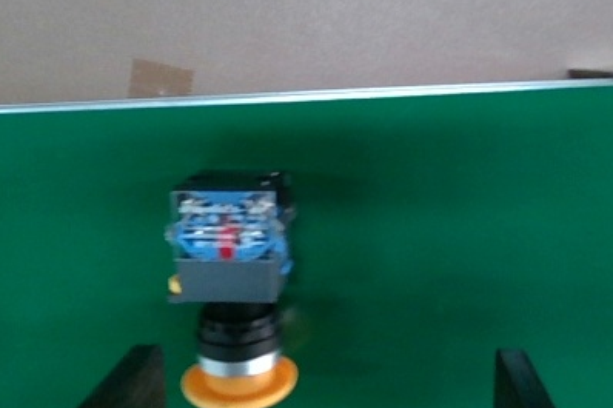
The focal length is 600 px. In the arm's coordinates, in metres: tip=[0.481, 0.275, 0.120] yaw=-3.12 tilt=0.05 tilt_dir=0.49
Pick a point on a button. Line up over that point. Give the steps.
Button: at (230, 279)
Spot straight below the gripper: (349, 292)
Error right in the picture ≈ -0.035 m
Error up in the picture ≈ 0.017 m
Picture right, in the arm's axes = (cos(yaw), sin(yaw)) = (cos(-3.12), sin(-3.12)) = (-1.000, -0.022)
Picture up, in the arm's axes = (-sin(yaw), cos(yaw)) = (0.022, -1.000)
Move = error right * picture right + error up * picture up = -0.035 * (-1.000, -0.022) + 0.017 * (0.022, -1.000) = (0.035, -0.016) m
Goal = tip + move = (0.481, 0.275) + (0.035, -0.016) = (0.516, 0.259) m
Length of the move = sqrt(0.035^2 + (-0.016)^2) = 0.038 m
Already lined up (within 0.02 m)? 0.038 >= 0.02, so no
